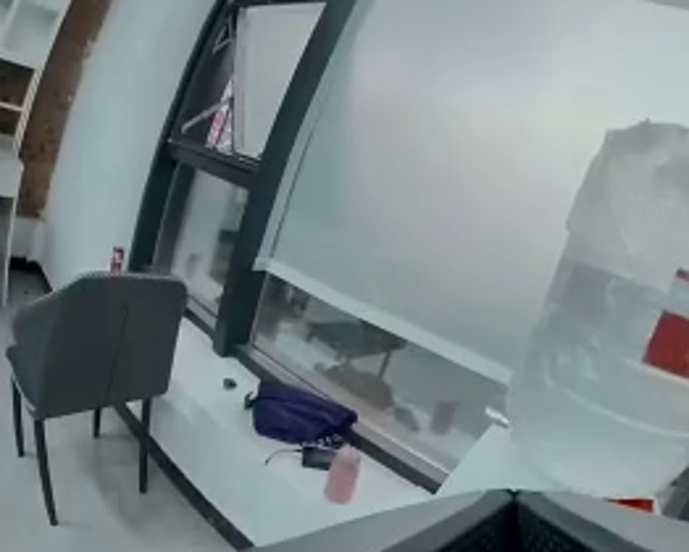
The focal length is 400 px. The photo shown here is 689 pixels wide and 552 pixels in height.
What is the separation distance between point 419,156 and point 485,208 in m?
0.290

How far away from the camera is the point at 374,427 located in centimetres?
131.1

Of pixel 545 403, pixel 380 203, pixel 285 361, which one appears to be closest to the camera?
pixel 545 403

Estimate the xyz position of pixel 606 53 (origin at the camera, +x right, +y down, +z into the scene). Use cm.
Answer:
(66.0, -65.2, 86.0)

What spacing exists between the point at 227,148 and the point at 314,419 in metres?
1.401

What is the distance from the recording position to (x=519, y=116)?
1.018 metres

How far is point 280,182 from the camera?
61.25 inches

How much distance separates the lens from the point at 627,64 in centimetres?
82.0

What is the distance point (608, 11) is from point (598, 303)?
42.51 inches

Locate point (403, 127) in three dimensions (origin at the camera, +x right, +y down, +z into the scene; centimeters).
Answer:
(16.8, -48.2, 127.1)

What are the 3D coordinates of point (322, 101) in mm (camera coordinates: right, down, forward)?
(-111, -644, 1505)

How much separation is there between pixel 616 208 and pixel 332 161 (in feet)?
4.014

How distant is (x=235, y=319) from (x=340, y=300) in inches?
19.21

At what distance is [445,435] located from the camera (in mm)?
1162

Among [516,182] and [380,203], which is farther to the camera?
[380,203]

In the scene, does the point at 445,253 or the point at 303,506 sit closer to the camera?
the point at 303,506

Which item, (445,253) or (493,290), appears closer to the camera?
(493,290)

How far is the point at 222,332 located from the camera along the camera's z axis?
1.633m

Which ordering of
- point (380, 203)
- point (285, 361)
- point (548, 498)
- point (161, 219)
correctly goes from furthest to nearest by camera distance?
point (161, 219) > point (285, 361) > point (380, 203) > point (548, 498)

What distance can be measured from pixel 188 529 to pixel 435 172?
1.380 metres

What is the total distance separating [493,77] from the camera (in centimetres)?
108.0

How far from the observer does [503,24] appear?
107.1 cm

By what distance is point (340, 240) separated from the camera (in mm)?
1407
